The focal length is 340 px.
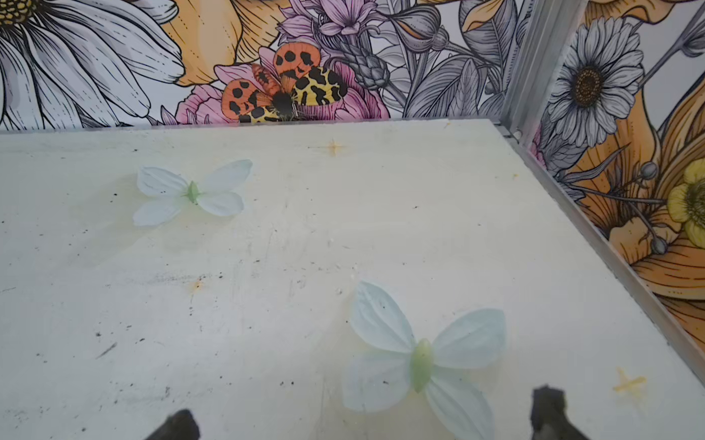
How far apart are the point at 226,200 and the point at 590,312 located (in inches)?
11.68

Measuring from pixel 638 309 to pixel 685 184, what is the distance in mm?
117

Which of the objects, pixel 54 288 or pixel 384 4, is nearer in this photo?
pixel 54 288

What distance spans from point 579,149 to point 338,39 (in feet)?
0.971

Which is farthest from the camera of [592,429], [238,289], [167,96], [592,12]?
[167,96]

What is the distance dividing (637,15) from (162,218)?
0.447 m

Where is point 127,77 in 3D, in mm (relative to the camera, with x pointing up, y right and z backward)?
(152, -256, -402)

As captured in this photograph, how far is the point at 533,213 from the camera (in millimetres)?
297

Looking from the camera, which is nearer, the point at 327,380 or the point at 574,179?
the point at 327,380

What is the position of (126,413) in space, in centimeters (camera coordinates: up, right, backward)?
(-9.6, -12.0, -18.2)

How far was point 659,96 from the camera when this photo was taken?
0.284m

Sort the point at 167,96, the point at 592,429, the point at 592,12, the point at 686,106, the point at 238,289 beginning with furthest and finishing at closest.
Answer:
the point at 167,96
the point at 592,12
the point at 686,106
the point at 238,289
the point at 592,429

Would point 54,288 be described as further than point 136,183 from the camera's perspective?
No

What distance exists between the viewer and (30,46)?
37.2 centimetres

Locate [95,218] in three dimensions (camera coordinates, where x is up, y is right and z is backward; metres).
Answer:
(0.000, -0.208, -0.285)

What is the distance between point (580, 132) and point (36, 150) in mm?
564

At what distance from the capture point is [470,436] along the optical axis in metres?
0.173

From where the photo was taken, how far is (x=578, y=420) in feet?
0.588

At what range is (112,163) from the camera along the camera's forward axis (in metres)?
0.336

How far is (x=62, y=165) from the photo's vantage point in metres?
0.334

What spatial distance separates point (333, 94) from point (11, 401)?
1.234 ft

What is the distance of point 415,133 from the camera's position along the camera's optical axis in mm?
382

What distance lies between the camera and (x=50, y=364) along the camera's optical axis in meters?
0.202
